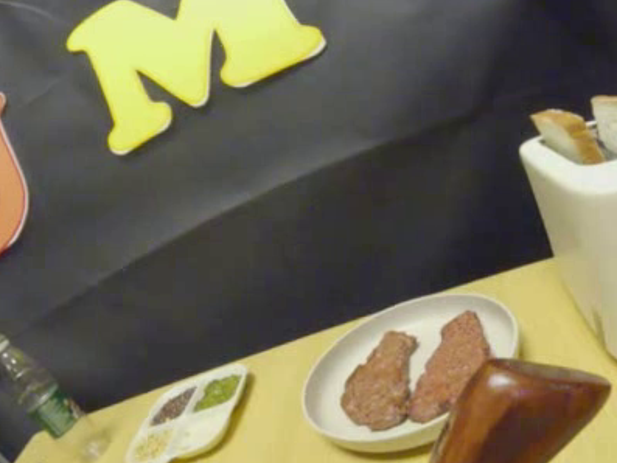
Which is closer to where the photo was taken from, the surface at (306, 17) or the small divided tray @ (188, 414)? the small divided tray @ (188, 414)
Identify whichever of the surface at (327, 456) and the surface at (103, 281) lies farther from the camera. the surface at (103, 281)
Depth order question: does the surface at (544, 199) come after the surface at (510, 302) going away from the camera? no
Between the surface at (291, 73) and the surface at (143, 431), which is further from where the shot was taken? the surface at (291, 73)
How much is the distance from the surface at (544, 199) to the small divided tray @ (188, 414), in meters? 0.458m
